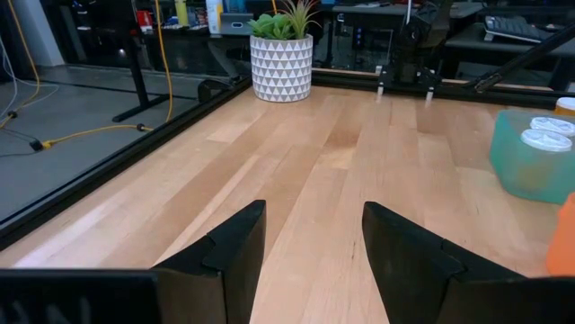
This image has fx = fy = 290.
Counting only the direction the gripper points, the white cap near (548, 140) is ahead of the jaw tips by 8.5in.
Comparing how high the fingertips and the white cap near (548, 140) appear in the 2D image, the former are lower.
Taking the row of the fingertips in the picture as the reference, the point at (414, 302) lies below it.
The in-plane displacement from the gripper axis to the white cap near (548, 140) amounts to 10.9in right and 1.1in down.
